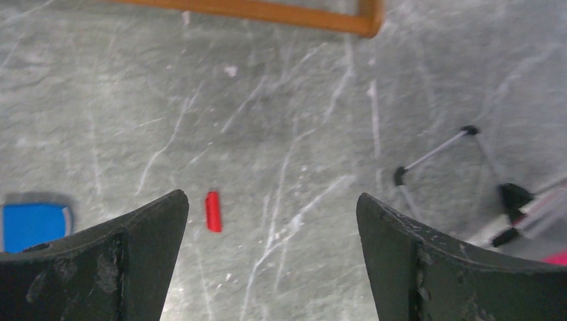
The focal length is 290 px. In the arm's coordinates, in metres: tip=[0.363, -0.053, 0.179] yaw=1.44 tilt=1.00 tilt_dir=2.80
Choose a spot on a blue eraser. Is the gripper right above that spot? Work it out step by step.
Blue eraser: at (34, 222)
Where the gripper would land: (228, 189)
Gap right in the picture ~ -0.166 m
Gap up in the picture ~ -0.028 m
Picture right, in the arm's axes = (cos(yaw), sin(yaw)) = (cos(1.44), sin(1.44)) = (0.130, 0.991)
Picture up, in the arm's axes = (-sin(yaw), cos(yaw)) = (-0.991, 0.130)
Move = gap right * picture right + gap up * picture up = -0.166 * (0.130, 0.991) + (-0.028) * (-0.991, 0.130) = (0.006, -0.168) m
Goal = tip + move = (0.363, -0.053) + (0.006, -0.168) = (0.369, -0.221) m
Distance to move = sqrt(0.006**2 + (-0.168)**2) = 0.168 m
Lined up (within 0.02 m)? 0.168 >= 0.02, so no
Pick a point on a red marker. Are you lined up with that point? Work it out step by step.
Red marker: at (211, 200)
Where the gripper would land: (228, 189)
Gap right in the picture ~ -0.018 m
Gap up in the picture ~ -0.010 m
Picture right, in the arm's axes = (cos(yaw), sin(yaw)) = (cos(1.44), sin(1.44)) = (0.130, 0.991)
Picture up, in the arm's axes = (-sin(yaw), cos(yaw)) = (-0.991, 0.130)
Move = gap right * picture right + gap up * picture up = -0.018 * (0.130, 0.991) + (-0.010) * (-0.991, 0.130) = (0.008, -0.019) m
Goal = tip + move = (0.363, -0.053) + (0.008, -0.019) = (0.371, -0.072) m
Distance to move = sqrt(0.008**2 + (-0.019)**2) = 0.021 m
Lined up (within 0.02 m)? 0.021 >= 0.02, so no
